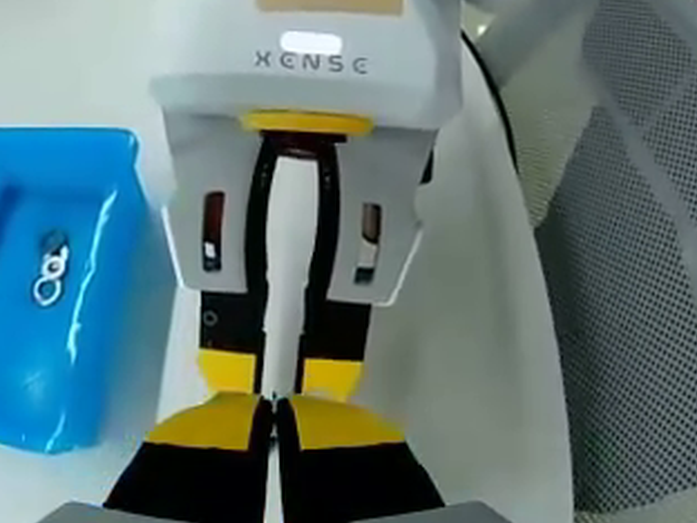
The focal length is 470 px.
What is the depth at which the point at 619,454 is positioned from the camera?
0.752 feet

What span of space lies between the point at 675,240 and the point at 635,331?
0.196ft

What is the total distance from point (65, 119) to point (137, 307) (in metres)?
0.163

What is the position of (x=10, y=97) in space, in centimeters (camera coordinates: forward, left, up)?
(28.7, 26.6, 12.3)

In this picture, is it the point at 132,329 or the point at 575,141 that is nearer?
the point at 132,329

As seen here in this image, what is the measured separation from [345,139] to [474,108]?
228 millimetres

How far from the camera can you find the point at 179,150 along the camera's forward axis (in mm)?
138

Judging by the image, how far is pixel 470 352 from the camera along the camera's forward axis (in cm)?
24.6

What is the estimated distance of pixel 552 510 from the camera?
209mm

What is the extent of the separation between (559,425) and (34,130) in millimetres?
333

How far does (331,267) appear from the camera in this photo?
15.5 centimetres

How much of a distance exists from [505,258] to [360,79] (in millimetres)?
224

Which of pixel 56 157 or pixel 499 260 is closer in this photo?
pixel 56 157

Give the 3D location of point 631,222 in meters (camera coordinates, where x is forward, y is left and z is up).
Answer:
(0.272, -0.188, 0.017)

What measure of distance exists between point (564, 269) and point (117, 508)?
31.9cm

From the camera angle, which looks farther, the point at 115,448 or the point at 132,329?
the point at 132,329

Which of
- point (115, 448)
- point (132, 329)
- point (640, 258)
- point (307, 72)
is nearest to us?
point (307, 72)

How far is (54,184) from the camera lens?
246 millimetres

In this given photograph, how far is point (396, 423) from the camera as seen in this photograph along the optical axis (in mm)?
225

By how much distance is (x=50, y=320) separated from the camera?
217 mm

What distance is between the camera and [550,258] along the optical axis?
329mm

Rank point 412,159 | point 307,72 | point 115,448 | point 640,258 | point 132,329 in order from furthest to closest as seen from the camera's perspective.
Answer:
point 640,258, point 132,329, point 115,448, point 412,159, point 307,72

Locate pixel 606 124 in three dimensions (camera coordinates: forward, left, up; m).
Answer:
(0.294, -0.190, 0.088)
